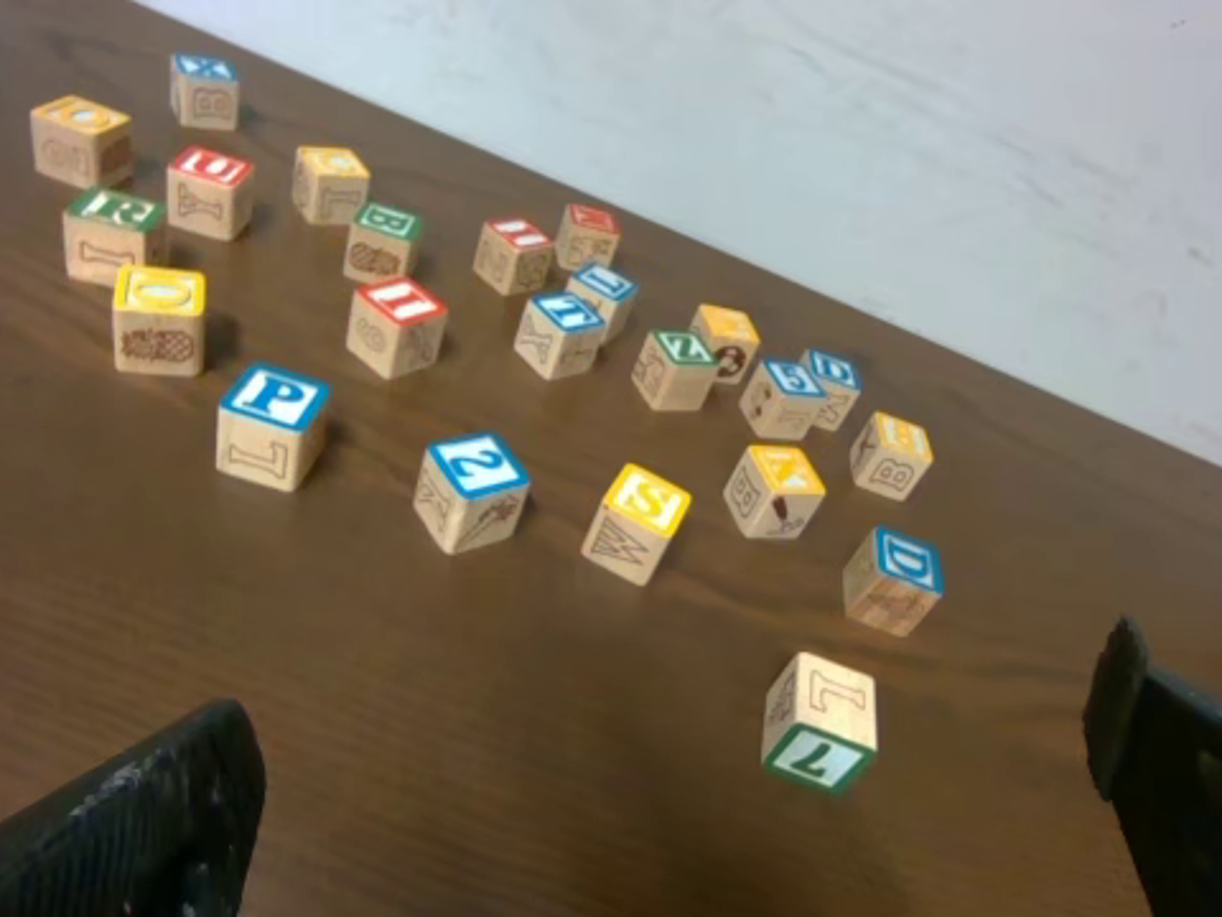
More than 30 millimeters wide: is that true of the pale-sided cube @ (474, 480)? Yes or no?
Yes.

